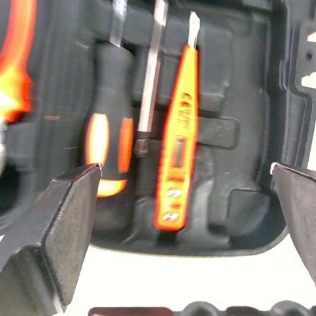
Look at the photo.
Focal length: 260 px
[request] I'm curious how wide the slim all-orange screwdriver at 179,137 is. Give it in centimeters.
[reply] approx. 1.9 cm
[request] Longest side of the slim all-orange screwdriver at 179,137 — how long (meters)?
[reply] approx. 0.111 m
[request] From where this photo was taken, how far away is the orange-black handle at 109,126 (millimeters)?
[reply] approx. 140 mm
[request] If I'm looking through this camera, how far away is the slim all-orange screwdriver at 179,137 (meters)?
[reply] approx. 0.147 m
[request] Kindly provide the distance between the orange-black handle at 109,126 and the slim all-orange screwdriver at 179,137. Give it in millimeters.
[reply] approx. 39 mm
